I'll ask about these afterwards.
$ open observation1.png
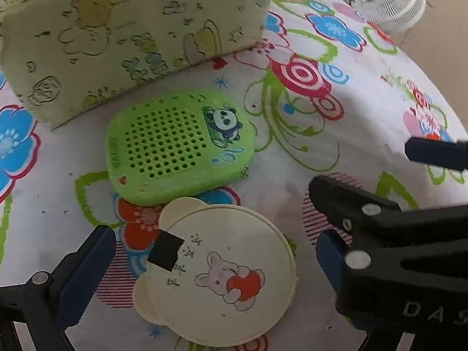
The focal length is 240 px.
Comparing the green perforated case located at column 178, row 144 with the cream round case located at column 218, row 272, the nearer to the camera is the cream round case.
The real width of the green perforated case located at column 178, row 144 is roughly 9 cm.
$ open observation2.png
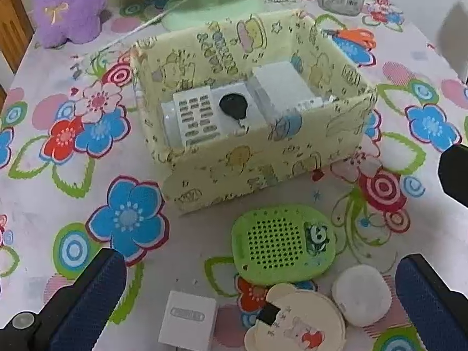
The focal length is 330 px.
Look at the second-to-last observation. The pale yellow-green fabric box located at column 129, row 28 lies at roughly 12 cm from the camera.
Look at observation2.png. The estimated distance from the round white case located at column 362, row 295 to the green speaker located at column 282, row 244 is 8 cm.
